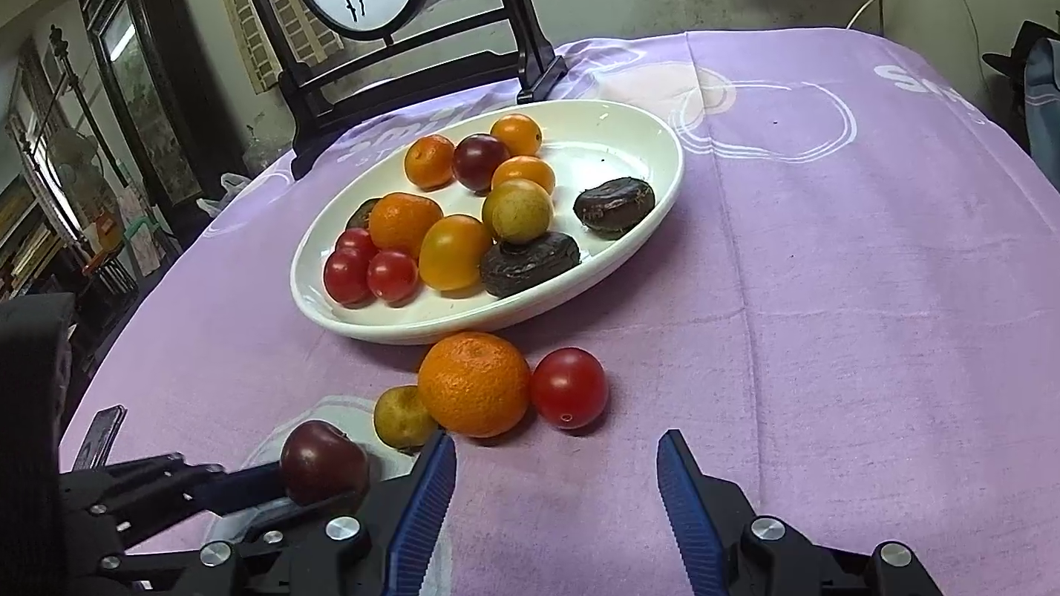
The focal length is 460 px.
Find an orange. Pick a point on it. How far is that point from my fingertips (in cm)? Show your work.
Where the fingertips would meet: pixel (561, 450), depth ≈ 12.9 cm
Orange: pixel (474, 380), depth ≈ 16.2 cm
Ahead = object depth − fingertip depth = 16.2 − 12.9 = 3.3 cm
Right of the fingertips ≈ -3.1 cm
Down from the fingertips ≈ -1.6 cm
Total distance = √(ahead² + right² + down²) = √(3.3² + (-3.1)² + (-1.6)²) = 4.8 cm
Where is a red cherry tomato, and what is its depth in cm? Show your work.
Position in the image: (569, 387)
Edge pixels: (549, 354), (589, 422)
Size in pixels = √((589 − 549)² + (422 − 354)²) = 79 px
Physical size ≈ 2.9 cm
Depth = focal length × physical size / size in pixels = 460 × 2.9 / 79 = 16.9 cm
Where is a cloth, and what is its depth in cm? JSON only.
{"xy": [874, 323], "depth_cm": 16.1}
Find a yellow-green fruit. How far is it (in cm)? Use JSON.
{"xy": [404, 423], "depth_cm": 17.2}
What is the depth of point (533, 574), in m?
0.14
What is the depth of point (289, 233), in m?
0.38
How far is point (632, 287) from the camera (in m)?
0.22
